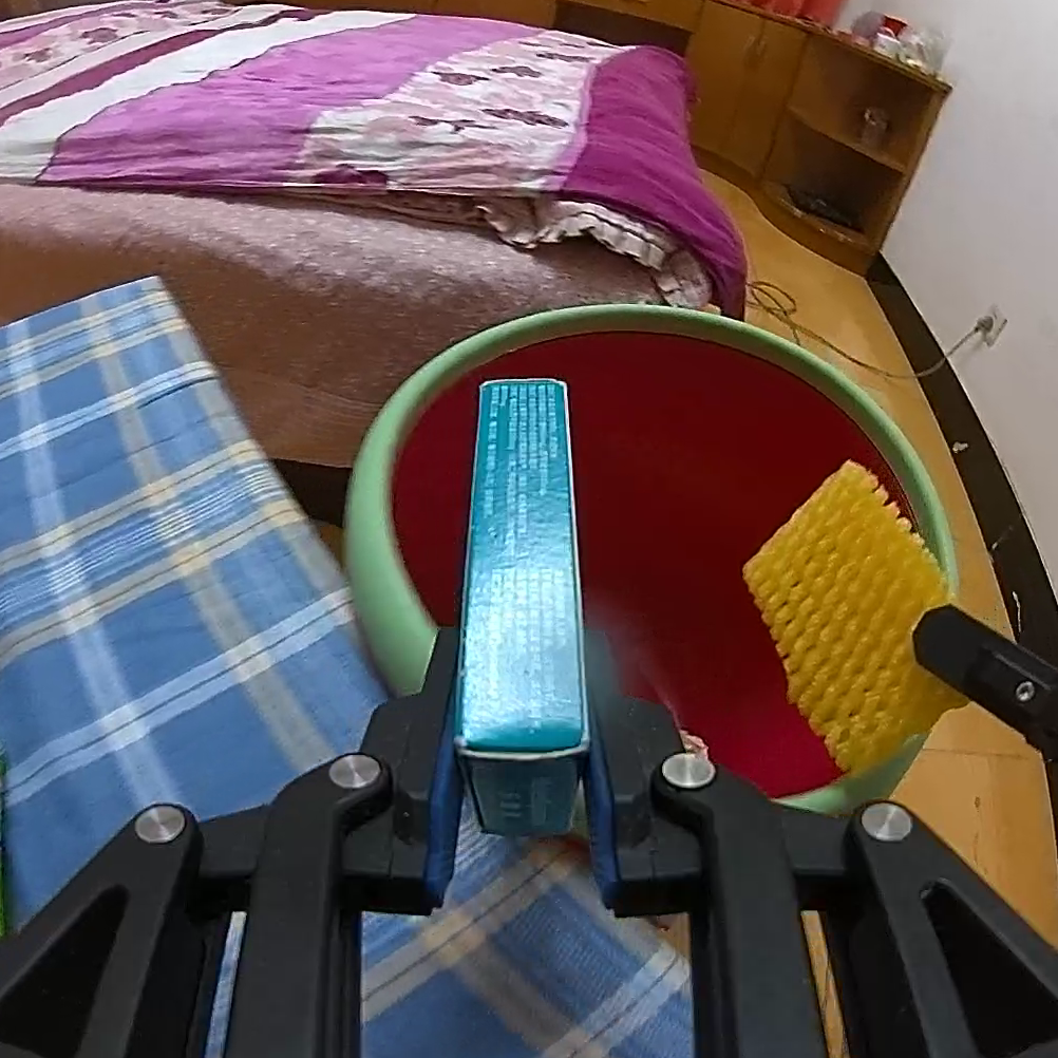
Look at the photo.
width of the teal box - 2.0 cm
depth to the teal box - 10.4 cm
